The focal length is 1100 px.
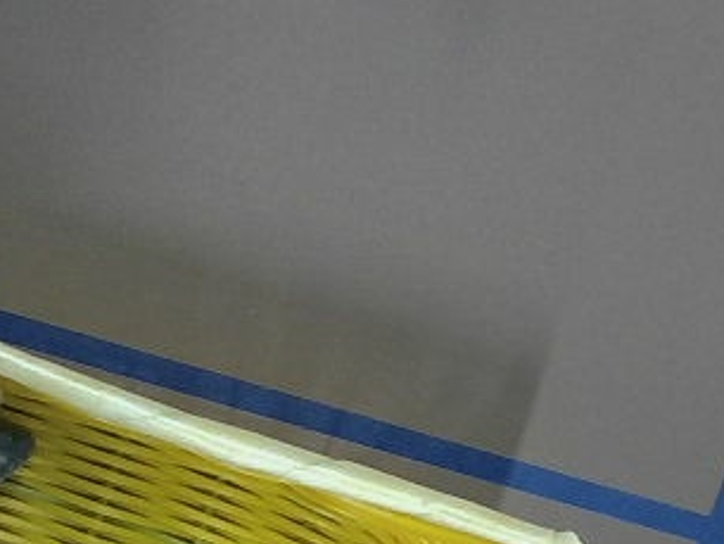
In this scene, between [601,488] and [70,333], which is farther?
[601,488]

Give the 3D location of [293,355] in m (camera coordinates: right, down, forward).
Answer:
(-0.023, 0.028, 0.367)

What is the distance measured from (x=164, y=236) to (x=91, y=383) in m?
0.08

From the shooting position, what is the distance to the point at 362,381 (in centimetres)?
37.2

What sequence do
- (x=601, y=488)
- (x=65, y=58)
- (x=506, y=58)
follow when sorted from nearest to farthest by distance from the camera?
1. (x=65, y=58)
2. (x=506, y=58)
3. (x=601, y=488)

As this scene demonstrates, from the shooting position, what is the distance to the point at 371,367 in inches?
14.64

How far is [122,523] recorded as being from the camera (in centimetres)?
35.4

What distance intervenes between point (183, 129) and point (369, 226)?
0.226 ft

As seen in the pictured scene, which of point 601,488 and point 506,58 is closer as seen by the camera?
point 506,58

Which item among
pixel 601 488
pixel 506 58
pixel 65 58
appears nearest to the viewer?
pixel 65 58

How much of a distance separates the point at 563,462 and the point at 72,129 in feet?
0.66

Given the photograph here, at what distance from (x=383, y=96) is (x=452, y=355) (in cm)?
9.0

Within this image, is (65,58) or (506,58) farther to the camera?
(506,58)

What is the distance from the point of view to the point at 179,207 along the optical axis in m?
0.35

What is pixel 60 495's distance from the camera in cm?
34.8

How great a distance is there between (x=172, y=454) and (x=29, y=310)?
0.218 ft

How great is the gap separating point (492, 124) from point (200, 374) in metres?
0.13

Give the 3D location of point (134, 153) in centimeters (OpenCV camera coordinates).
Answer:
(-7.4, -3.8, 35.0)

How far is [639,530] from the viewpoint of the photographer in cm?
39.6

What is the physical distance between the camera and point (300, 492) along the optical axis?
0.35 meters

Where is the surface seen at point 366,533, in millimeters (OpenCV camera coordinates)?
(1, 87, 363)

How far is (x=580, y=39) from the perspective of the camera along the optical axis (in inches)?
14.57

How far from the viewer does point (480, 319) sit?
1.235 feet
